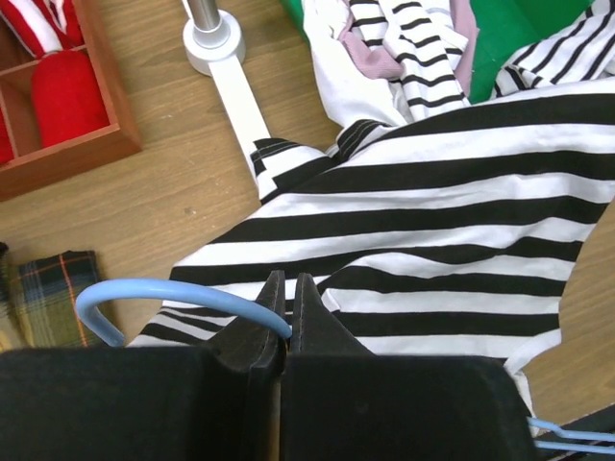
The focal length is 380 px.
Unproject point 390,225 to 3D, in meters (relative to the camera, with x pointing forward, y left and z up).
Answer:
(0.296, -0.063, 0.008)

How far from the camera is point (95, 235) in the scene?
35.8cm

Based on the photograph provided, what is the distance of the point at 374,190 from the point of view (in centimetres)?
28.1

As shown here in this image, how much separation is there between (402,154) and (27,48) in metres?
0.350

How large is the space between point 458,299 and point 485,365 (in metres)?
0.306

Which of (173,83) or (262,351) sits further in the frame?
(173,83)

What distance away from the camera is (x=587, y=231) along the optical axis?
290mm

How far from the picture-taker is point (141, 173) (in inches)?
14.48

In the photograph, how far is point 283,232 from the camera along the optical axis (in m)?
0.306

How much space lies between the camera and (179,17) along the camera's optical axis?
396mm

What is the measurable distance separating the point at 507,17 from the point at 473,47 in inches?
3.71

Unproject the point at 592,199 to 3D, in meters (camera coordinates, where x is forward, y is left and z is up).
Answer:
(0.274, -0.208, 0.026)

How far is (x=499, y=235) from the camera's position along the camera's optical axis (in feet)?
0.928

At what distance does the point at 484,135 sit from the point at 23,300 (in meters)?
0.389

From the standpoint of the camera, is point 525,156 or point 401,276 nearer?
point 525,156

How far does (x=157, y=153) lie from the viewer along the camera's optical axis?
1.218 ft

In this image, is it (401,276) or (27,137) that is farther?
(27,137)
